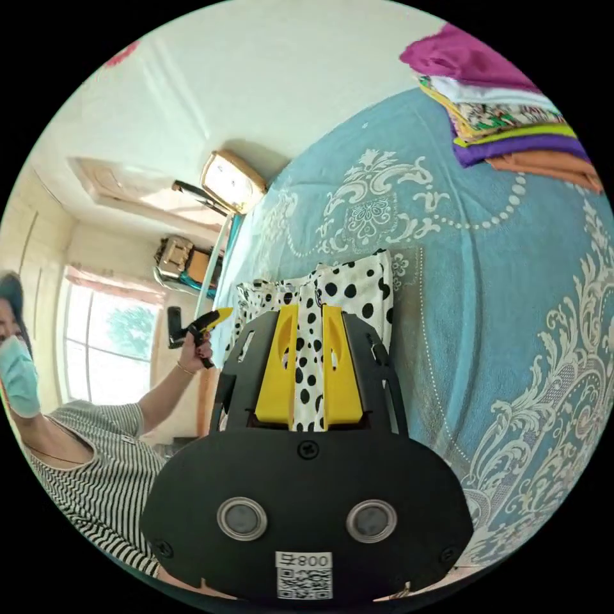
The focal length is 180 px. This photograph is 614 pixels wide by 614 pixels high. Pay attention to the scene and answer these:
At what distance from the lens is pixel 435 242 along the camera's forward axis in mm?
180

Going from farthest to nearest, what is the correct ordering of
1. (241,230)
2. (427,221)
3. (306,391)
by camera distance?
1. (241,230)
2. (306,391)
3. (427,221)

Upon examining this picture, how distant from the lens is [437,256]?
0.18 metres

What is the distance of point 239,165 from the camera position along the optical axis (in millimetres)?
643

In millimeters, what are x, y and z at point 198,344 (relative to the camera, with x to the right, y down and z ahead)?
(-280, 80, 416)

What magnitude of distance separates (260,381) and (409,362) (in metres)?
0.18

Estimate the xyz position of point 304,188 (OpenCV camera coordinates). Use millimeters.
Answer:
(-6, -386, 476)

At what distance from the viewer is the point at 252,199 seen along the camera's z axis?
2.814ft

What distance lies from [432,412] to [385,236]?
0.797 feet

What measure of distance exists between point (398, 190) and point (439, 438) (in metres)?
0.35

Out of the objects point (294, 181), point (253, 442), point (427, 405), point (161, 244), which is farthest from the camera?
point (161, 244)

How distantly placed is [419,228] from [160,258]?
266.6cm

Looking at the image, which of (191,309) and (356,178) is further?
(191,309)

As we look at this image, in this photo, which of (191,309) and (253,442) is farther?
(191,309)

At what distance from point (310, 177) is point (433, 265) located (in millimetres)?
479

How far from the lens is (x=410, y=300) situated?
7.70 inches

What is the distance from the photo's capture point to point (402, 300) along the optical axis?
20.3 centimetres

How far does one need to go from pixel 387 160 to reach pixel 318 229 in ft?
0.69

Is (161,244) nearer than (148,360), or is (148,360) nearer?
(161,244)

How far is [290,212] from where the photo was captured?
1.677 ft

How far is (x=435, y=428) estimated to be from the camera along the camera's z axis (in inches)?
5.32

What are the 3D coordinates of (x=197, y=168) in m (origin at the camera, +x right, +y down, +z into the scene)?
(-0.611, -0.819, 0.703)

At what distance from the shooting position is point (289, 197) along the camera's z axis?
546mm
